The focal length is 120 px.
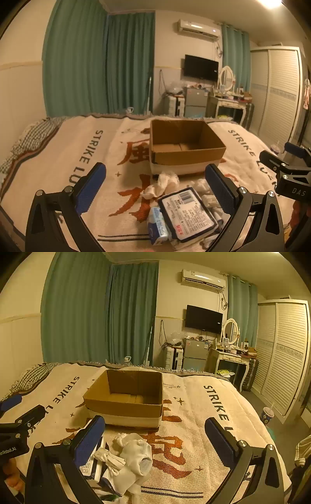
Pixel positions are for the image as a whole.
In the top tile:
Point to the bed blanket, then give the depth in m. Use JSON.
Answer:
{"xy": [82, 147], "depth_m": 0.445}

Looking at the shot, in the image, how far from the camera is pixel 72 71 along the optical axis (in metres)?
0.98

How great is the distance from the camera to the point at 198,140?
0.49m

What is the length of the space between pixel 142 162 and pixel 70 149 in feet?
1.05

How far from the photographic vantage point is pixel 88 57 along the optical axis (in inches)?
49.43

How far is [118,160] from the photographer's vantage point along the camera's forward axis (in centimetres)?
40.1

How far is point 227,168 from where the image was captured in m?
0.36

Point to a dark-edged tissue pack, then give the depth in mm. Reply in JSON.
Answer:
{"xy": [186, 211], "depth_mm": 175}

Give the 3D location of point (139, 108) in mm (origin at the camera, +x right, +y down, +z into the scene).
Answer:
(-290, -437, 2353)

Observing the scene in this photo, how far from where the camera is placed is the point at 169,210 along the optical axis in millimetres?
188

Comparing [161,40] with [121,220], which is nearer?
[121,220]

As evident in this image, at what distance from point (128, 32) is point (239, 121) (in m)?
2.89

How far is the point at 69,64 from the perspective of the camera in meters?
0.90

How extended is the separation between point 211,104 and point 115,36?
7.597 feet

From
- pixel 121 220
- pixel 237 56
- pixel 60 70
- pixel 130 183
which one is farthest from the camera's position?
pixel 237 56

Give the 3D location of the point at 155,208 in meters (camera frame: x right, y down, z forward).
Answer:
(0.001, 0.151, 0.194)

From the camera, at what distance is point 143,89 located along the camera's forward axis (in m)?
2.20

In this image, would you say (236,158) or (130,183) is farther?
(236,158)

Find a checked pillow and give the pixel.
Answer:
(31, 139)

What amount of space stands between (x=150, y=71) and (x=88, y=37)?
1.30 metres

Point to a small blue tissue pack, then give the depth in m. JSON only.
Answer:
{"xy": [157, 225], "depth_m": 0.158}
